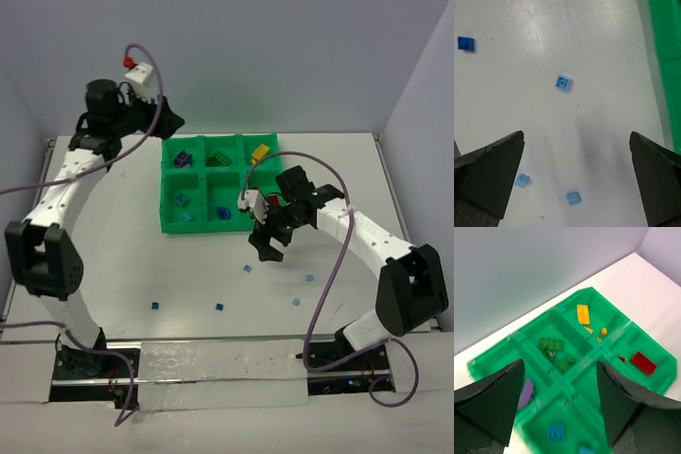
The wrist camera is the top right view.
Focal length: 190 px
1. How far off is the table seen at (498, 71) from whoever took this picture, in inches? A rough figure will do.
The table seen at (498, 71) sits about 10 inches away.
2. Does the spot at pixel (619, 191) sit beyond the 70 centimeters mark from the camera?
No.
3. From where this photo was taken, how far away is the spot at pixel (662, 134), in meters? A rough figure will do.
Estimated at 0.24 meters.
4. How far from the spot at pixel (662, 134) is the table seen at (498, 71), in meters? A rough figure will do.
Approximately 0.23 meters.
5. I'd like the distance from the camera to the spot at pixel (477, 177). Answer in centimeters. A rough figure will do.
I'd say 9 centimeters.
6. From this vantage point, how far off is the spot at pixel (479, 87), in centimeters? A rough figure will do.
Maybe 26 centimeters.
